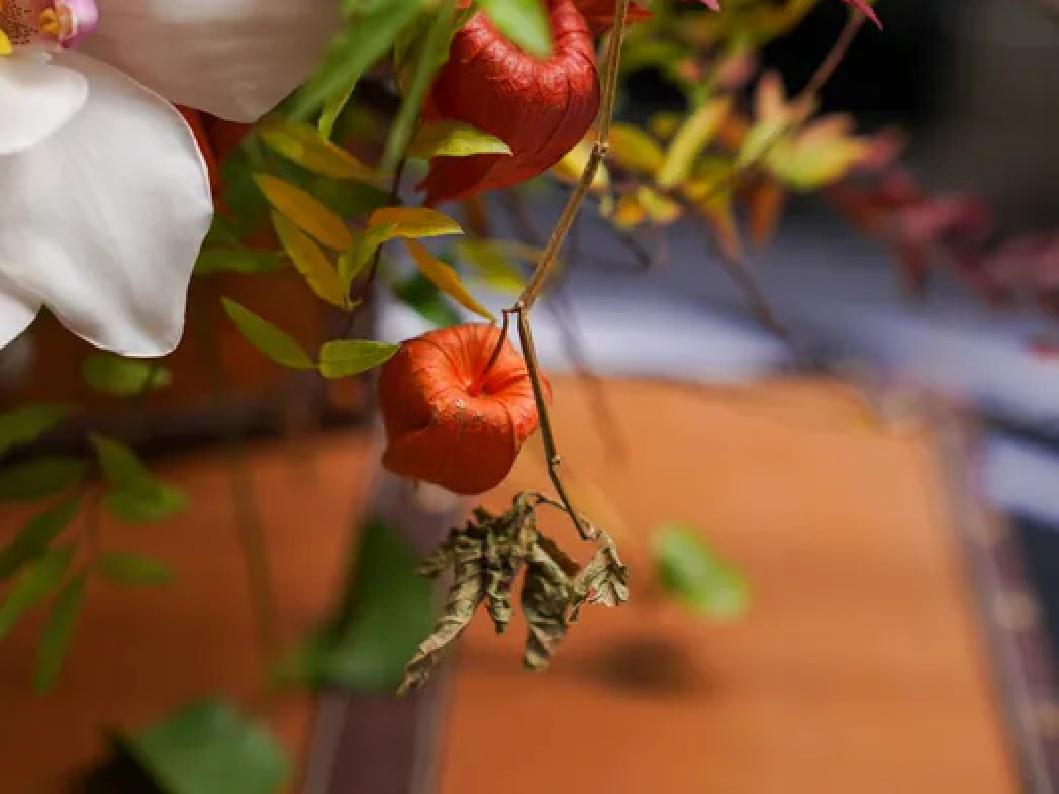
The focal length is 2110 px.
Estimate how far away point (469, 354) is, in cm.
50.5
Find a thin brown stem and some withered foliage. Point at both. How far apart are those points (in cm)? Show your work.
Thin brown stem: pixel (548, 427), depth ≈ 48.5 cm
Withered foliage: pixel (496, 580), depth ≈ 49.5 cm
Gap in the image plane ≈ 3.8 cm
Depth gap = 49.5 − 48.5 = 1.0 cm
Distance = √(gap in the image plane² + depth gap²) = √(3.8² + 1.0²) = 3.9 cm
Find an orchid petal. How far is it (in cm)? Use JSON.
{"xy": [100, 215], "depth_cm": 46.7}
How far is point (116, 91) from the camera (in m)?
0.476
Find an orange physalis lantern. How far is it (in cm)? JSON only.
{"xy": [514, 102], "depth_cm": 47.7}
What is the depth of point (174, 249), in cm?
47.1
